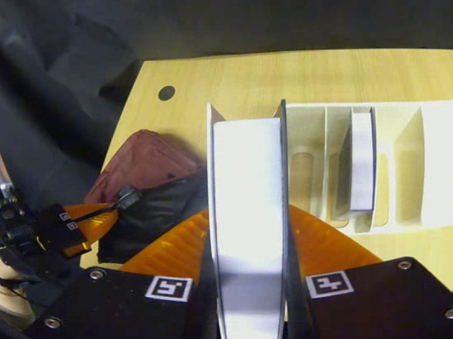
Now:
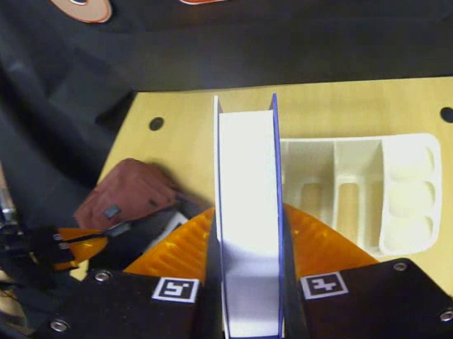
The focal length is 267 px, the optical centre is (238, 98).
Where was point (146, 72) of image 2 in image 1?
[157, 37]
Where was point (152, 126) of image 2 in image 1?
[162, 96]
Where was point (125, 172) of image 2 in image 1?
[138, 145]
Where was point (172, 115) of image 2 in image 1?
[184, 84]
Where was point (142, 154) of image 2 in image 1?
[154, 125]
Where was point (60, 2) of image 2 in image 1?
out of view
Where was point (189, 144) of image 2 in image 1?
[202, 109]
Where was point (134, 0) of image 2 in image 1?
out of view
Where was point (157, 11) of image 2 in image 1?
out of view
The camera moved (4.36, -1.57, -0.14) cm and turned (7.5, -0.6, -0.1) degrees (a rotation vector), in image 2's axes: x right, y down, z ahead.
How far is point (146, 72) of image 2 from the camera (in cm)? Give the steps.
In image 1: (157, 37)
Lens distortion: too large to triangulate
Estimated depth: about 68.6 cm
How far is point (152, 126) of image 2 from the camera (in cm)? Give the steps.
In image 1: (162, 96)
Lens distortion: too large to triangulate
Estimated depth: about 77.1 cm
